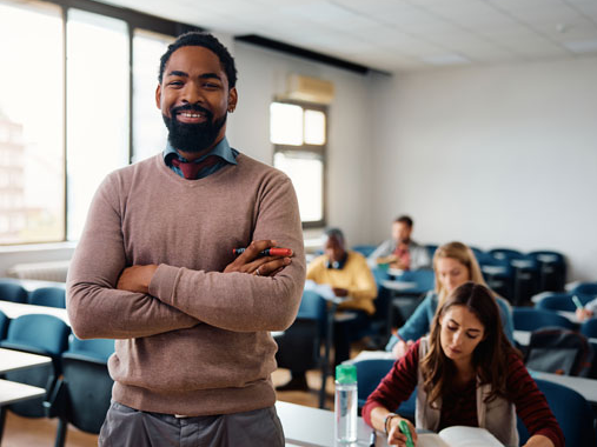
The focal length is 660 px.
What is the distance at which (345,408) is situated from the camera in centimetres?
204

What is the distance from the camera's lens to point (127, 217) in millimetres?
1358

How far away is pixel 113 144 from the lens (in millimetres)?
6957

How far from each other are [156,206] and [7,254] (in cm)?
506

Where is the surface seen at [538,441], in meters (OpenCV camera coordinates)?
(0.73, 0.66, 1.99)

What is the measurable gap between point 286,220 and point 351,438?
37.3 inches

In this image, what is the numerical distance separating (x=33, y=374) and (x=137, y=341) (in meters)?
2.60

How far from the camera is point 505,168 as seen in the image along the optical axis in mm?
9990

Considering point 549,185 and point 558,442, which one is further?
point 549,185

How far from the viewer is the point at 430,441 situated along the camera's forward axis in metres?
1.95

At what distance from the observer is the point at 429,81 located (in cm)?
1065

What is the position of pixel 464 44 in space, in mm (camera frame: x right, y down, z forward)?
(2178, -2356, 8615)

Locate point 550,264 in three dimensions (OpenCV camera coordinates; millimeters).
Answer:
(3540, 571, 9238)

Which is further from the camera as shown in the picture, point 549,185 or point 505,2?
point 549,185

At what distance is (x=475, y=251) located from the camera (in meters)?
9.26

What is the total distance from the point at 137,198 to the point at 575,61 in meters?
9.43

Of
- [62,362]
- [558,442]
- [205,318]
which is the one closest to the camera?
[205,318]

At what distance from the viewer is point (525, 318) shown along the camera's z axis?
4.26 m

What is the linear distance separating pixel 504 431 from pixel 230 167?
1.46 meters

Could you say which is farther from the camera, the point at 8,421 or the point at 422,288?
the point at 422,288

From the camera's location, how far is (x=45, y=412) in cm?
330

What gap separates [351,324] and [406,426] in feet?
11.3

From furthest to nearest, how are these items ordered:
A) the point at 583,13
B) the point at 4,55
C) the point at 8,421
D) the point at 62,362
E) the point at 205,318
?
the point at 583,13 > the point at 4,55 > the point at 8,421 > the point at 62,362 > the point at 205,318
